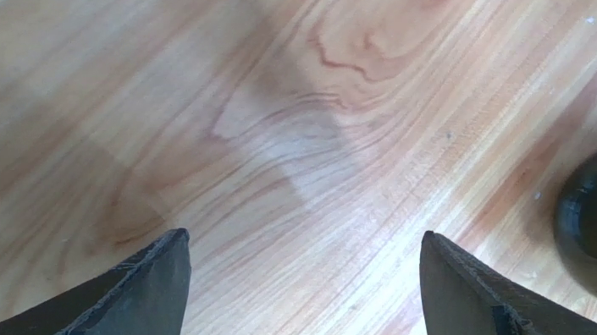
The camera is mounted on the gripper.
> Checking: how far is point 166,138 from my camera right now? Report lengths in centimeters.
14.5 centimeters
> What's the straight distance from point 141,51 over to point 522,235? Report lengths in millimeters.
178 millimeters
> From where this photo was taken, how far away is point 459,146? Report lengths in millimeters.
202 millimeters
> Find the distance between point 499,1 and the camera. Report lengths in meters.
0.194 meters
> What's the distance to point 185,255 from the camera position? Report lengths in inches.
5.6 inches
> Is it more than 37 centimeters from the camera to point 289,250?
no
